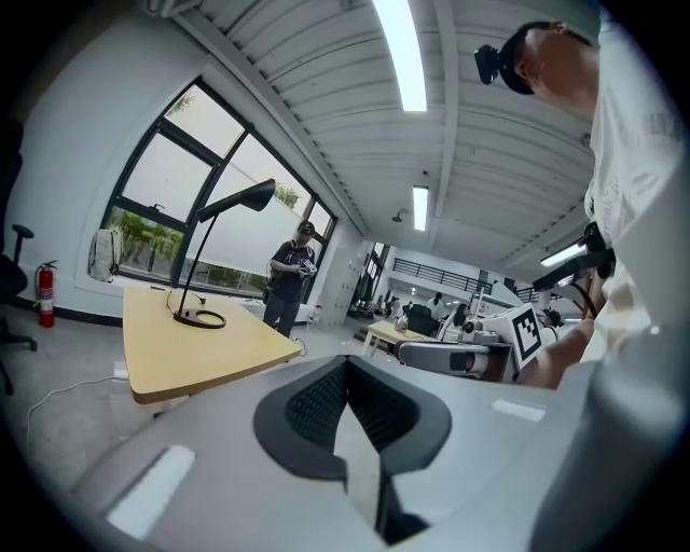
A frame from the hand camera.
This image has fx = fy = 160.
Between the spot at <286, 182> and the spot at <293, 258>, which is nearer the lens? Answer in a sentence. Checking the spot at <293, 258> against the spot at <286, 182>, the one with less depth is the spot at <293, 258>.
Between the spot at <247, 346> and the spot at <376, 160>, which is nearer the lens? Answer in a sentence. Checking the spot at <376, 160> against the spot at <247, 346>, the one with less depth is the spot at <247, 346>.
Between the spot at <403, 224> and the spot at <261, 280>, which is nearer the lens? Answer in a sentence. Checking the spot at <261, 280> against the spot at <403, 224>, the one with less depth is the spot at <261, 280>.
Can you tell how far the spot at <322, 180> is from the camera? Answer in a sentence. From the viewpoint of this photo, the spot at <322, 180> is 2.63 m away.
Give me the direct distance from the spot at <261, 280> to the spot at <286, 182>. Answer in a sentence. The Euclidean distance from the spot at <261, 280> to the spot at <286, 182> measures 1.70 m.
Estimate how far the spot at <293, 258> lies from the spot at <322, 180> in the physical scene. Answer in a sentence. A string stretched from the spot at <322, 180> to the spot at <293, 258> would measure 1.77 m.
